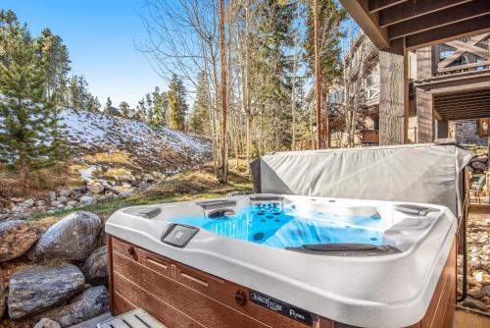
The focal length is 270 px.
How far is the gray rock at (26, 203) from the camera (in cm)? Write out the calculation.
Edges: (17, 205), (34, 200)
Actual size ≈ 31.2 cm
Size in pixels = sqrt((34 - 17)^2 + (205 - 200)^2) = 18 px
Depth = focal length * actual size / size in pixels = 270 * 31.2 / 18 = 468.0 cm
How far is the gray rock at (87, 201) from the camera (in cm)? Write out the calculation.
Edges: (79, 201), (95, 199)
Actual size ≈ 30.1 cm
Size in pixels = sqrt((95 - 79)^2 + (201 - 199)^2) = 16 px
Depth = focal length * actual size / size in pixels = 270 * 30.1 / 16 = 507.9 cm
